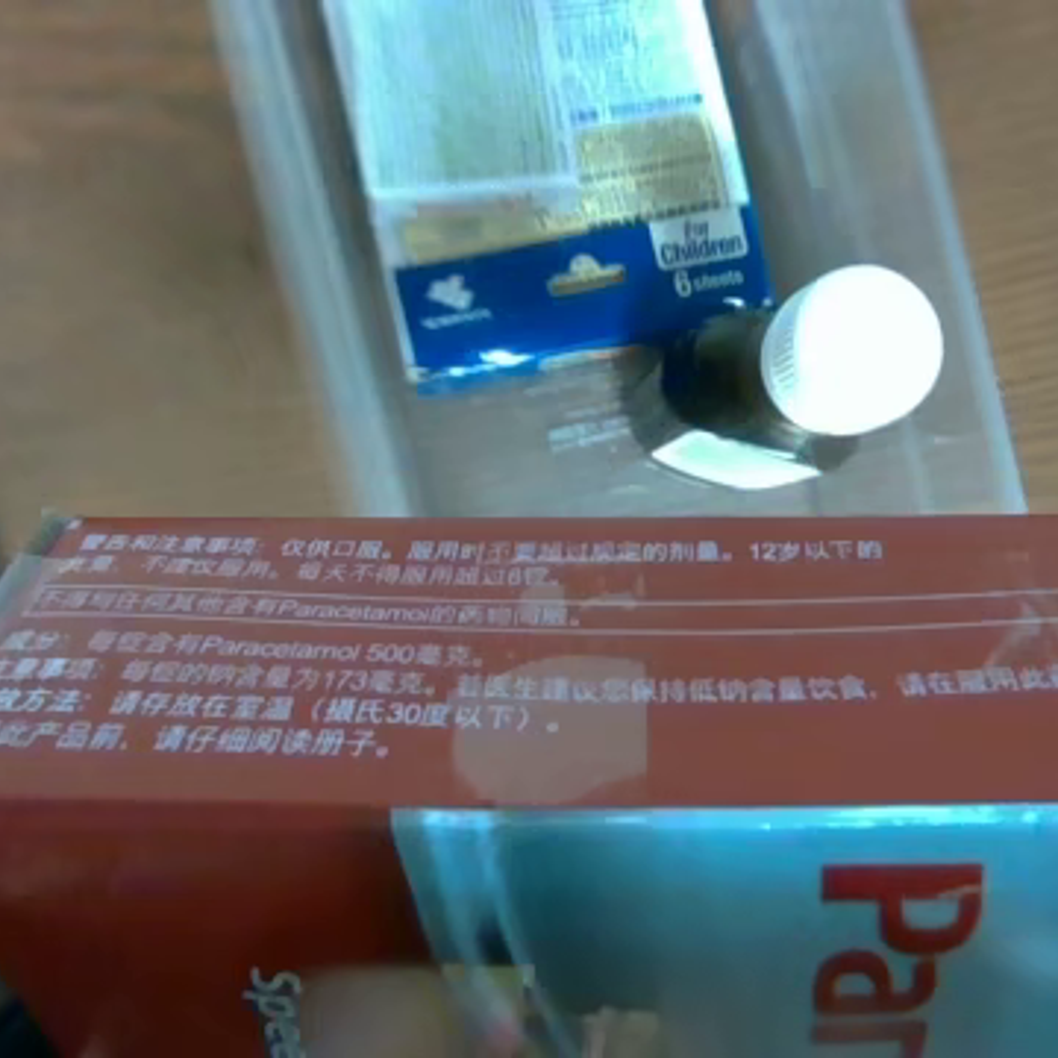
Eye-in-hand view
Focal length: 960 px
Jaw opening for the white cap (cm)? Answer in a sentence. To fit around the white cap, the fingers should spread 3.4 cm.
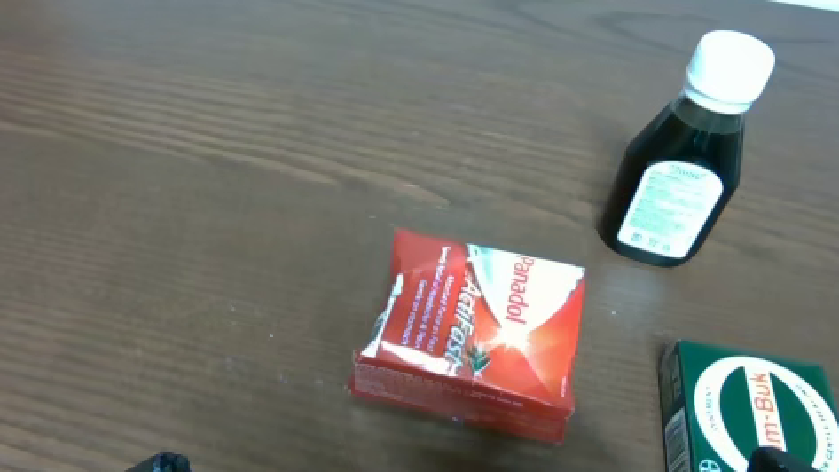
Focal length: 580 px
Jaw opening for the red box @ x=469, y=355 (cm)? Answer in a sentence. To fit around the red box @ x=469, y=355, the fingers should spread 7.5 cm.
